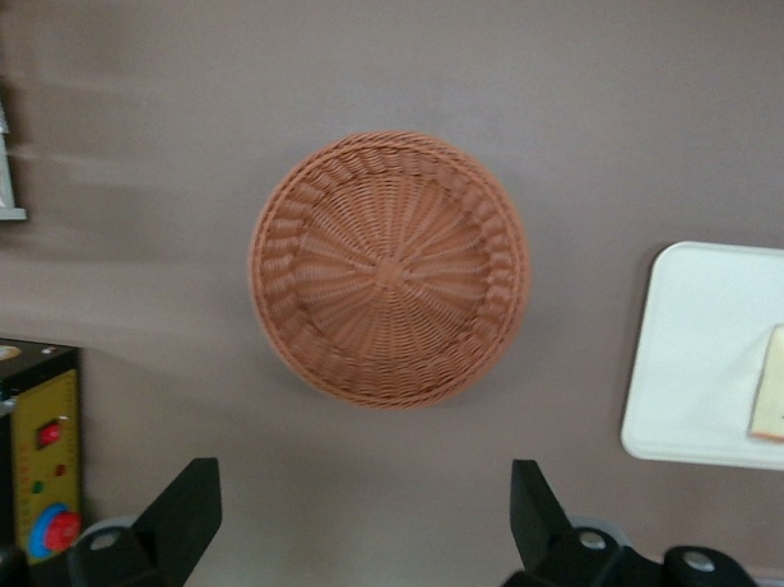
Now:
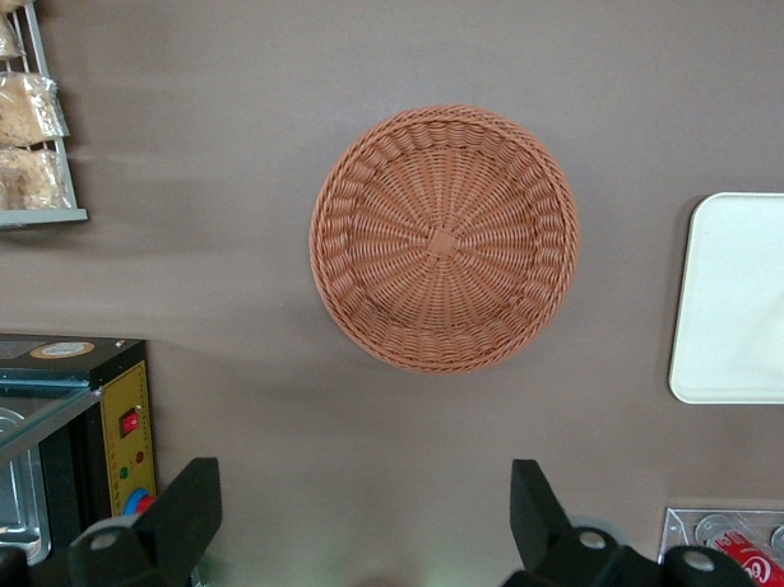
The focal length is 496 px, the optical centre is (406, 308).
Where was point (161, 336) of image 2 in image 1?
[96, 345]
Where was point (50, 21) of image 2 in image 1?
[0, 14]
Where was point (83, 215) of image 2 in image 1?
[22, 215]
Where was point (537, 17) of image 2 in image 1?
[502, 48]
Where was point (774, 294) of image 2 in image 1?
[735, 351]
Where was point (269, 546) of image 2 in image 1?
[195, 572]
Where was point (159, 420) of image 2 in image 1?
[89, 432]
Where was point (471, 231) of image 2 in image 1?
[420, 262]
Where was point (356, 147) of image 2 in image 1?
[301, 167]
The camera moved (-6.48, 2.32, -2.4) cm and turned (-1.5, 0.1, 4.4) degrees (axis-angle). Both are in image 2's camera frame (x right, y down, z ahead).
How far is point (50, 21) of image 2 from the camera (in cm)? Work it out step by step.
Same point in image 1: (0, 14)
Lens distortion: small
With the camera's turn undone = (0, 14) rotated by (1.5, -0.1, -4.4) degrees = (-30, 29)
Parallax in x = -30 - 50 = -80 px
Pixels from centre = -30 - 406 = -436 px
Depth = (focal length * move right - pixels from centre * move ahead) / parallax = (496 * (-6.48) - (-436) * (-2.4)) / (-80) = (-3214.08 - 1046.4) / (-80) = -4260.48 / (-80) = 53.3 cm
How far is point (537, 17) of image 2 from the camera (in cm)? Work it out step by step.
Same point in image 1: (502, 48)
Lens distortion: small
With the camera's turn undone = (502, 48) rotated by (1.5, -0.1, -4.4) degrees = (481, 25)
Parallax in x = 481 - 537 = -56 px
Pixels from centre = 481 - 406 = 75 px
Depth = (focal length * move right - pixels from centre * move ahead) / parallax = (496 * (-6.48) - 75 * (-2.4)) / (-56) = (-3214.08 - (-180)) / (-56) = -3034.08 / (-56) = 54.2 cm
